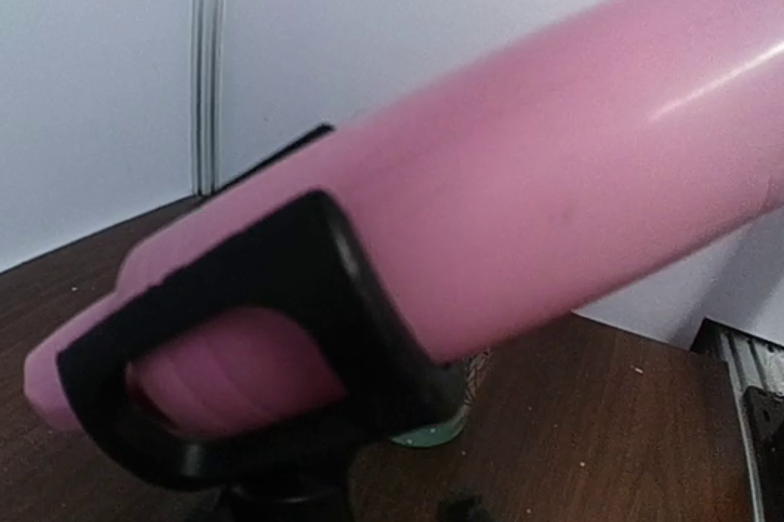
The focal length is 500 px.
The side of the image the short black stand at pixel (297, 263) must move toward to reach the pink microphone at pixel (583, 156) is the right.
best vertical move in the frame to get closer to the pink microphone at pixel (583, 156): up
